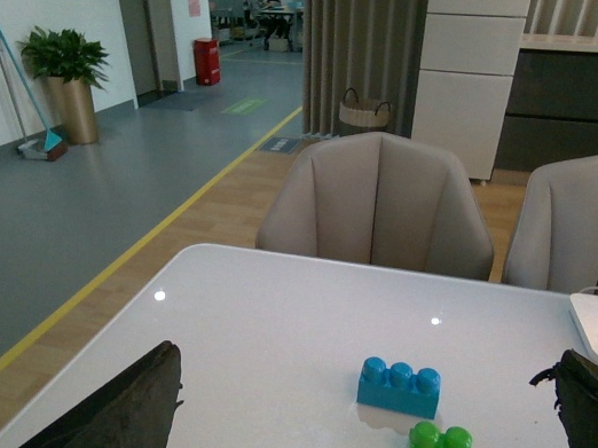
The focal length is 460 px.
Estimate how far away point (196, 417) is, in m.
0.543
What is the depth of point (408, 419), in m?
0.547
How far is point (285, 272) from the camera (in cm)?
84.2
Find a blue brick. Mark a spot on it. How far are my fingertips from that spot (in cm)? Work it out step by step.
Where the fingertips would meet: pixel (362, 361), depth ~ 10.2 cm
Blue brick: pixel (391, 387), depth ~ 53.4 cm
Forward = object depth - fingertip depth = 53.4 - 10.2 = 43.2 cm
Right of the fingertips ~ 7.1 cm
Down from the fingertips ~ 12.3 cm
Straight-line distance = sqrt(forward**2 + right**2 + down**2) = sqrt(43.2**2 + 7.1**2 + 12.3**2) = 45.5 cm
